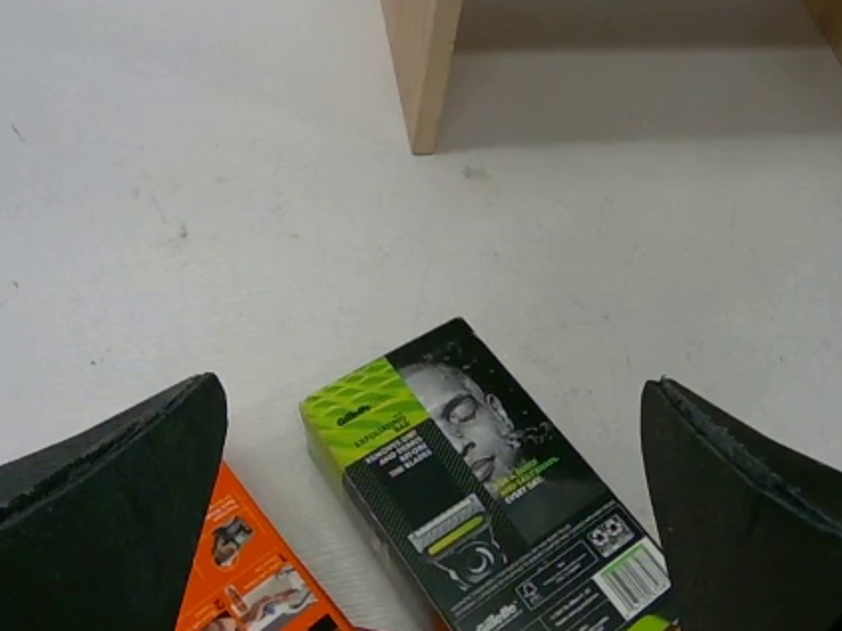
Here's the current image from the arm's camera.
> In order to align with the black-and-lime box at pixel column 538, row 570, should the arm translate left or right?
right
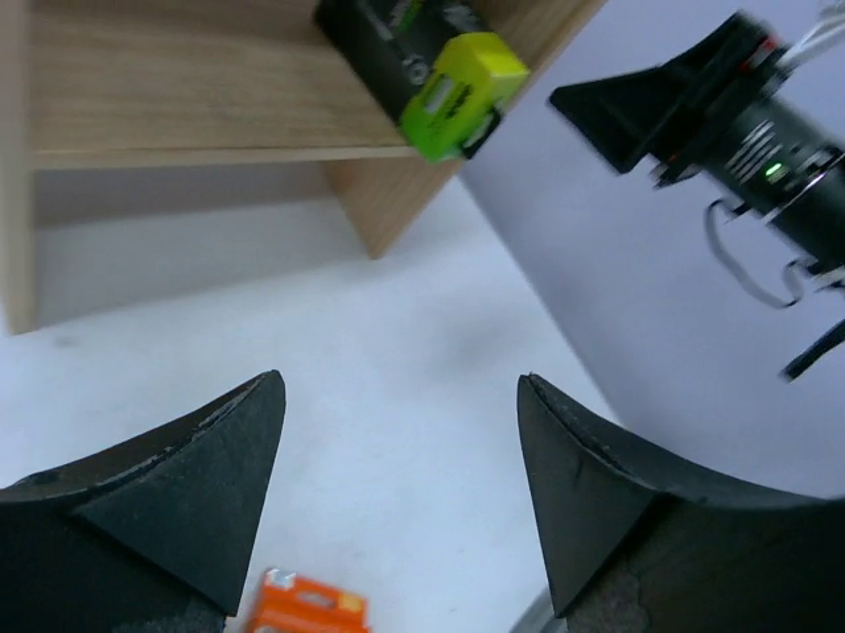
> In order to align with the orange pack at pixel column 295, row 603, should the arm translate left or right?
left
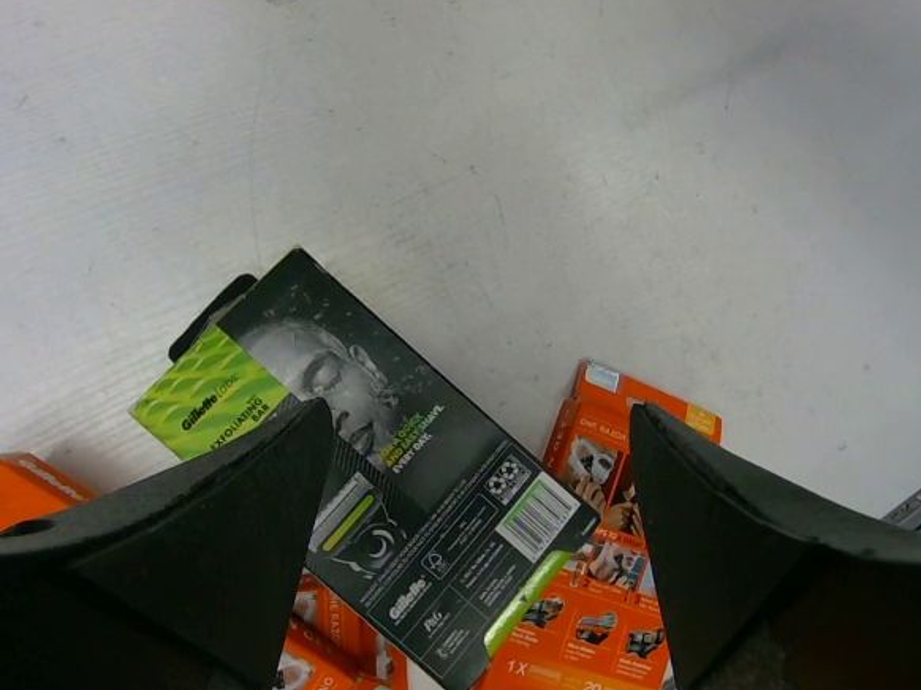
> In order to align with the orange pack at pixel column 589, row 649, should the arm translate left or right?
right
